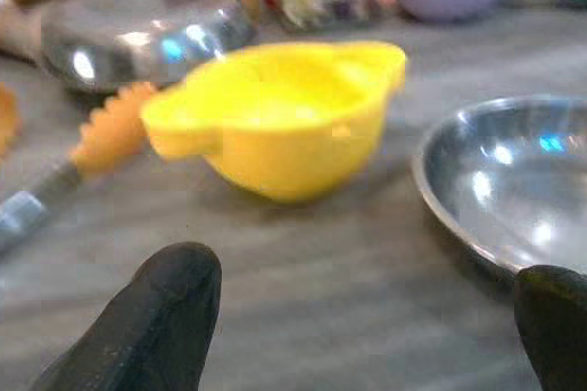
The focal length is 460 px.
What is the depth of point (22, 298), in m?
0.202
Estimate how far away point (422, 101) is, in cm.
32.0
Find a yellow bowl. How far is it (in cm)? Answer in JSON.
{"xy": [281, 108], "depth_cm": 27.7}
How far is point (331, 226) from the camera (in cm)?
22.6
